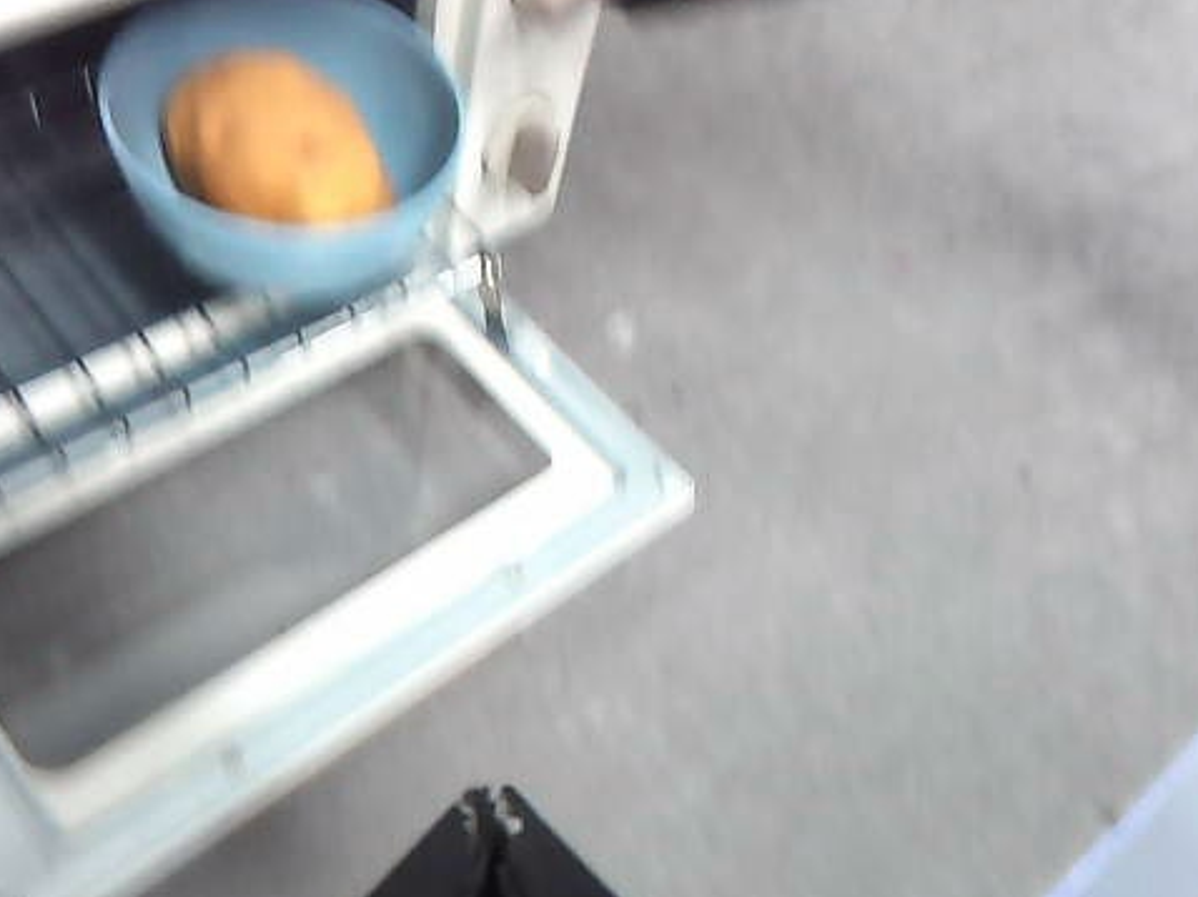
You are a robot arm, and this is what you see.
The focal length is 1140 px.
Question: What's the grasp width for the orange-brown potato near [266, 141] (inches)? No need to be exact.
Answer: 3 inches

